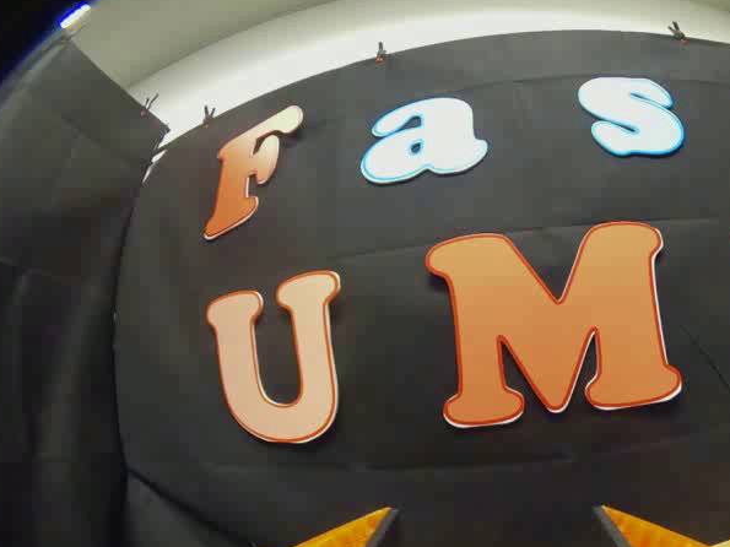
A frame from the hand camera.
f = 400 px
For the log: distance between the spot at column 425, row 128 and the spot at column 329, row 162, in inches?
8.4 inches or so.
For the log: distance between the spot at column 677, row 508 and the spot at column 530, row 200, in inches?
27.2 inches or so.
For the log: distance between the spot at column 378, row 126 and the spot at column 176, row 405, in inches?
31.8 inches or so.
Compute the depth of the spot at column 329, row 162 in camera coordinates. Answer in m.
0.826 metres or so.
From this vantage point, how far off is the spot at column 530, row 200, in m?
The camera is 0.608 metres from the spot at column 530, row 200.
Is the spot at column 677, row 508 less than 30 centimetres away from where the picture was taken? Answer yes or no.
no
